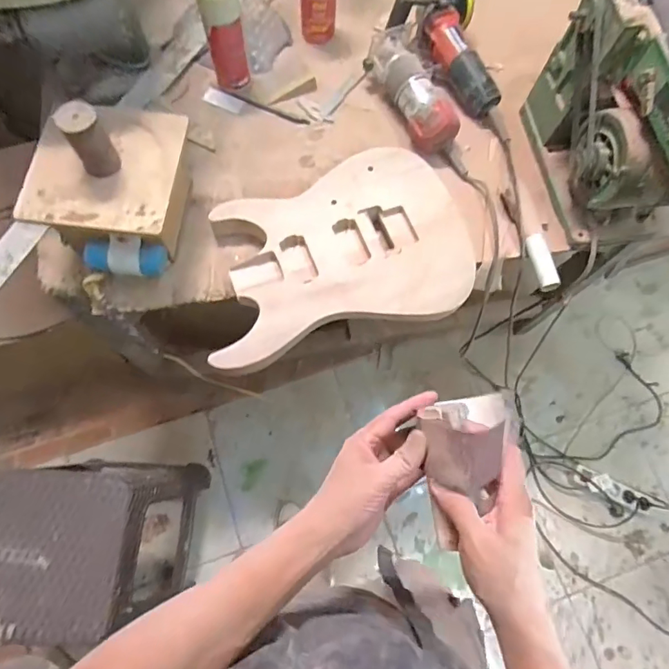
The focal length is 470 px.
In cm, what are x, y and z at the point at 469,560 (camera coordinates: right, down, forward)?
(10.9, 18.2, 38.1)

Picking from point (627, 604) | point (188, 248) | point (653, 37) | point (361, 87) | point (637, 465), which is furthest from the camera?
point (637, 465)

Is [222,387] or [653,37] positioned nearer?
[653,37]

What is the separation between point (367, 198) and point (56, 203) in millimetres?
444

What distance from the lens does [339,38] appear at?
2.958ft

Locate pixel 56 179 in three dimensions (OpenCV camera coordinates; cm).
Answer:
(-38.5, -21.5, 65.6)

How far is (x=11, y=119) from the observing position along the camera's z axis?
1313 millimetres

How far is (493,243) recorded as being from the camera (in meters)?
0.78

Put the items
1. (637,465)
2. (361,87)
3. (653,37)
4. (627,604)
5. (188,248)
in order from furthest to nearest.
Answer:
(637,465)
(627,604)
(361,87)
(188,248)
(653,37)

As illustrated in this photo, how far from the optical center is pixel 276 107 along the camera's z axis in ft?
2.81

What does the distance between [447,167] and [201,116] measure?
443 mm

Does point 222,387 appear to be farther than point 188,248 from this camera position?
Yes

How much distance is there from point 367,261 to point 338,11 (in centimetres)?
54.7

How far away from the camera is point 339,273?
28.22 inches

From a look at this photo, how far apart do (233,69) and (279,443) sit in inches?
36.56

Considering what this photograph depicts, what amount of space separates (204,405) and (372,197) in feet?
2.75

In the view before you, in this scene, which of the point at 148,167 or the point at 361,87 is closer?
the point at 148,167

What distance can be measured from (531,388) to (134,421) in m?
1.16

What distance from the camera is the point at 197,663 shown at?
0.35 metres

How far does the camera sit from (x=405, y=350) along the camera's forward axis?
139.6 centimetres

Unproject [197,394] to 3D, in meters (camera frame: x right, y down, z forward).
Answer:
(-0.384, 0.169, 1.327)

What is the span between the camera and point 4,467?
51.46 inches

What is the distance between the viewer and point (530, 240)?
0.76 m
